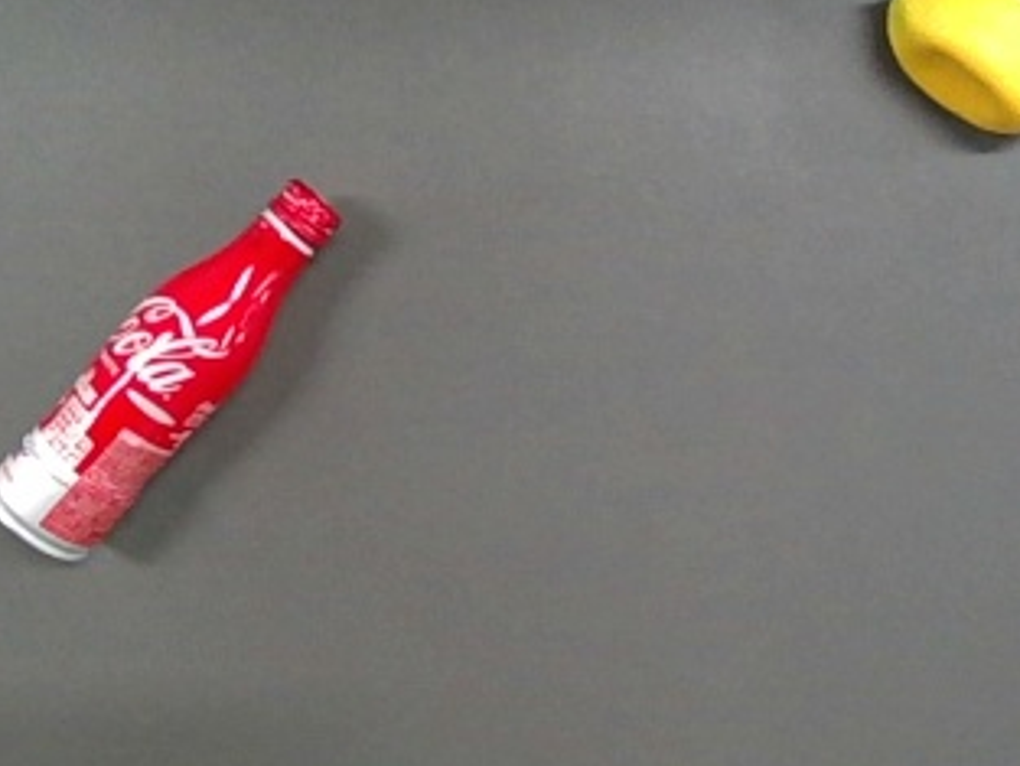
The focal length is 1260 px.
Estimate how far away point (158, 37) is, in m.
0.55
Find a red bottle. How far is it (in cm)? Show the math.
Position in the image: (187, 347)
Endpoints: (20, 537), (318, 196)
Size in pixels = √((318 - 20)² + (537 - 196)²) = 453 px
Actual size ≈ 18.7 cm
Depth = focal length · actual size / size in pixels = 1260 · 18.7 / 453 = 52.0 cm
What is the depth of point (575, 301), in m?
0.56
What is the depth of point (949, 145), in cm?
55.5
